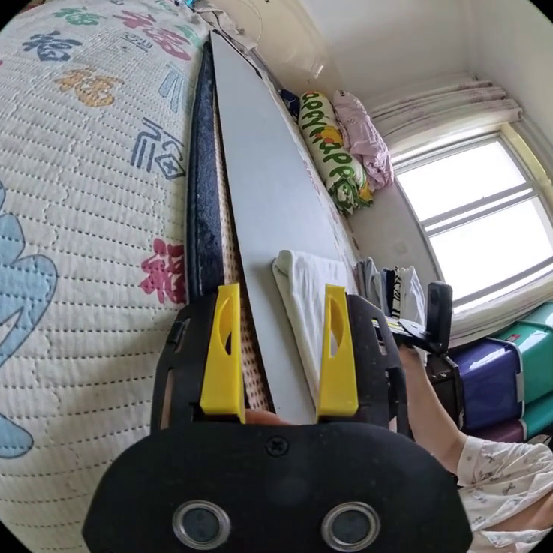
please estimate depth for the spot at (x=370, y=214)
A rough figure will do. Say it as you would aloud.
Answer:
Two hundred forty-six centimetres.
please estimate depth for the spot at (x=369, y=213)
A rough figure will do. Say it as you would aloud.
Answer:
Two hundred forty-seven centimetres.
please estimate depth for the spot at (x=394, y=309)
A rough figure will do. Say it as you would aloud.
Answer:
One hundred eighteen centimetres.
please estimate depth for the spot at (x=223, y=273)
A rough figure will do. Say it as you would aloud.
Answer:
Twenty-seven centimetres.
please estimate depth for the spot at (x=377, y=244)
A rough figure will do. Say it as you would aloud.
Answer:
Two hundred forty-one centimetres.
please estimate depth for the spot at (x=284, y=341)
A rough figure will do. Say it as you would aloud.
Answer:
Thirty-two centimetres.
